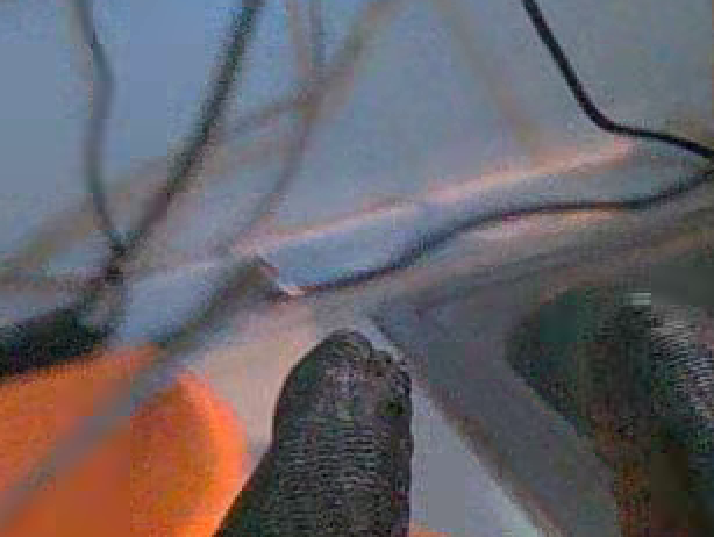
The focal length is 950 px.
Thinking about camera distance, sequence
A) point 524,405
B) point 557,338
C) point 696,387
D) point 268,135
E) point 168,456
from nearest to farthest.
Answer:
point 696,387, point 168,456, point 524,405, point 557,338, point 268,135

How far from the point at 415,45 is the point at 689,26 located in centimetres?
17.4

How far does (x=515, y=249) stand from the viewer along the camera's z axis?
521 millimetres

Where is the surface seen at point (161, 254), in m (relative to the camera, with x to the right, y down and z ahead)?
(-0.105, -0.007, 0.525)

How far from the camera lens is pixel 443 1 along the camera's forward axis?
527 mm

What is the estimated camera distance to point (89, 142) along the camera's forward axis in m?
0.50

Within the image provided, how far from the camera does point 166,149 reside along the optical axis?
50.7 centimetres

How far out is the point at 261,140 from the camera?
1.716 feet

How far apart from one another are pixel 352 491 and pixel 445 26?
0.49 meters

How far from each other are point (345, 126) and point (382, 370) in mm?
450

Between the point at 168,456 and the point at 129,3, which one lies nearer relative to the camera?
the point at 168,456

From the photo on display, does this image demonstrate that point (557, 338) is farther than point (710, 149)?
No

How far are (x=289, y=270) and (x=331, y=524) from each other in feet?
1.53

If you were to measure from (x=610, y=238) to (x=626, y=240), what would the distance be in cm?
1.2

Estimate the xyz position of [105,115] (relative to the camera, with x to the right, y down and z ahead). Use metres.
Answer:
(-0.127, -0.078, 0.499)

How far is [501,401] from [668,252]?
0.19m

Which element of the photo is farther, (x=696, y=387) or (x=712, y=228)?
(x=712, y=228)

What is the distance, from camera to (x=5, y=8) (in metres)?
0.48

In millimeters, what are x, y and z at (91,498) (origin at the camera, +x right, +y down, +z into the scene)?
(-62, 54, 225)

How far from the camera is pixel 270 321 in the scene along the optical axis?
507 mm

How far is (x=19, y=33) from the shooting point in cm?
48.7

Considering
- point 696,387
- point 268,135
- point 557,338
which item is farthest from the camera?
point 268,135

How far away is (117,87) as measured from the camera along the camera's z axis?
1.632ft
